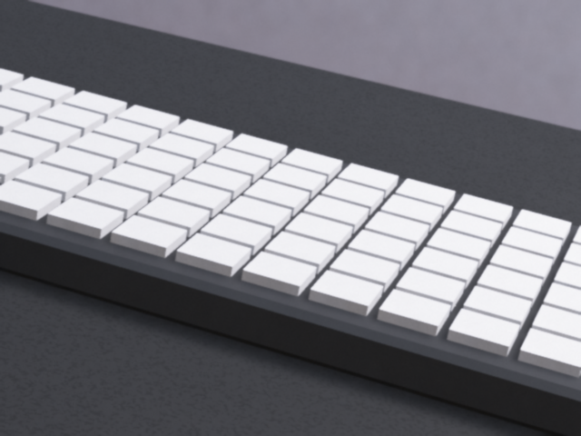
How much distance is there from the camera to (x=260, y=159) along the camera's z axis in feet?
1.813

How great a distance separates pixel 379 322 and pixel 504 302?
0.041 m

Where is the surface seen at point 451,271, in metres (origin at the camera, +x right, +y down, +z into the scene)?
(0.045, 0.015, 0.491)

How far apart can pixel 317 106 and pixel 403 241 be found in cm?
17.9

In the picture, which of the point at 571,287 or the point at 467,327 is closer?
the point at 467,327

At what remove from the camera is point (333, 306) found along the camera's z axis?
0.459m

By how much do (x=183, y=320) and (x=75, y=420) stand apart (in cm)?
6.5

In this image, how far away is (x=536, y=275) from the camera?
1.642 feet

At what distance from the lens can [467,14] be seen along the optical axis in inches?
109.76

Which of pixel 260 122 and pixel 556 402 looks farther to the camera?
pixel 260 122

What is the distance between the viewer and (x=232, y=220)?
49.7 cm

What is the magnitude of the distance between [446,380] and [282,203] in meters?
0.096

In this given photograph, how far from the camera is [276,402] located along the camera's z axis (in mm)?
432

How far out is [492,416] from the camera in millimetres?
446

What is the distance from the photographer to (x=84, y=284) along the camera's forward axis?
1.536 ft

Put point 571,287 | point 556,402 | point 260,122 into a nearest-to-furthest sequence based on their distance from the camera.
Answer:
1. point 556,402
2. point 571,287
3. point 260,122

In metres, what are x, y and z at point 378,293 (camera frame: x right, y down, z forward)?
(0.023, 0.020, 0.466)

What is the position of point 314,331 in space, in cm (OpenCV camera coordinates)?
(0.6, 2.9, 45.2)

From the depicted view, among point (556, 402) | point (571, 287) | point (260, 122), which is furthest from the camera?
point (260, 122)

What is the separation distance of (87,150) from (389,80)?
7.801 ft

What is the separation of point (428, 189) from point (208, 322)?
0.120 metres

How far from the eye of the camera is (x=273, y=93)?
0.686m
